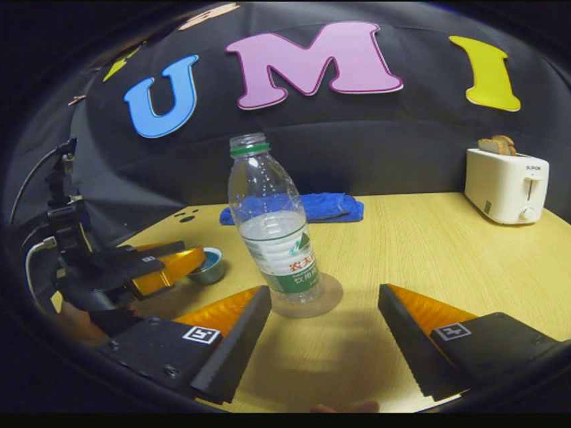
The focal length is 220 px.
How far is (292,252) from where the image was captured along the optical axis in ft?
0.674

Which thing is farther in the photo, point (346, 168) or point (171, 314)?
point (346, 168)

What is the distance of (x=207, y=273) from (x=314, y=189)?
39.6 centimetres

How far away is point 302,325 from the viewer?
0.218 meters

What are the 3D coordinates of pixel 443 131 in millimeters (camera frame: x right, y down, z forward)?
(398, -249, 404)

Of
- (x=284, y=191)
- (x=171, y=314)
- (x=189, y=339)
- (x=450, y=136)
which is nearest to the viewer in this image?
(x=189, y=339)

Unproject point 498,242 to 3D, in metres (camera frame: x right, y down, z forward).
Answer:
(0.386, 0.062, 0.245)

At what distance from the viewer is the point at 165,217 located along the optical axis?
0.655 meters

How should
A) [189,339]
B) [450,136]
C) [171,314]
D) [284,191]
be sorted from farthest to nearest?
[450,136]
[171,314]
[284,191]
[189,339]

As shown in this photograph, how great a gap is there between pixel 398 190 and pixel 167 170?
0.712 m

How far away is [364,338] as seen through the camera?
0.179 metres

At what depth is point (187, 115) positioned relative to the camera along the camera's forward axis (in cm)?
52.0

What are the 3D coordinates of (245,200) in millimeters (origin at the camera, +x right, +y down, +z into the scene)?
(-35, -13, 185)

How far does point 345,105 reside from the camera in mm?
439

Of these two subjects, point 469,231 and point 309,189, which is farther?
point 309,189

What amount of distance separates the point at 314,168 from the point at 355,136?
0.145 metres

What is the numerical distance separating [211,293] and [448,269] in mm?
366

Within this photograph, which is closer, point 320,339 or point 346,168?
point 320,339

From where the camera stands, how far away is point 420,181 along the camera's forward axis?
0.510m

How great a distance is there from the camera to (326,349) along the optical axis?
0.588 feet

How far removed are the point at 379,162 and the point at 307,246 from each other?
415mm

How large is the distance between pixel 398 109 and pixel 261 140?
428 millimetres

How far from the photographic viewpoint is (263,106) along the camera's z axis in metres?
0.470
